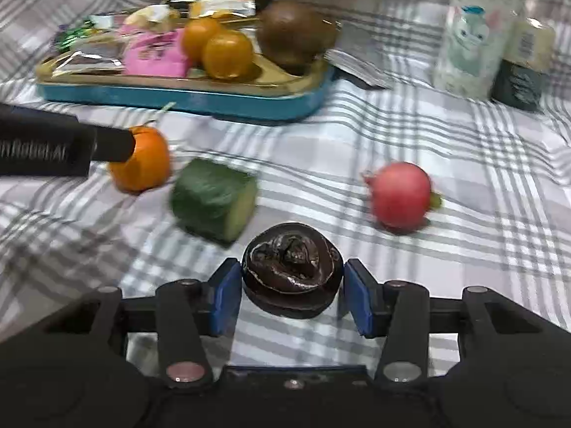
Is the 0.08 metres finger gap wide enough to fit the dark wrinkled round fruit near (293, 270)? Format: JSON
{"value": true}
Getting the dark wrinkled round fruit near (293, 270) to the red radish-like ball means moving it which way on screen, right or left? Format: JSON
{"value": "right"}
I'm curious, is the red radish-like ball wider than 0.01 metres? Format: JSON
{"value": true}
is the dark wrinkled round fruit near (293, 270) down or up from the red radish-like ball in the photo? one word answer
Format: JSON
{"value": "down"}
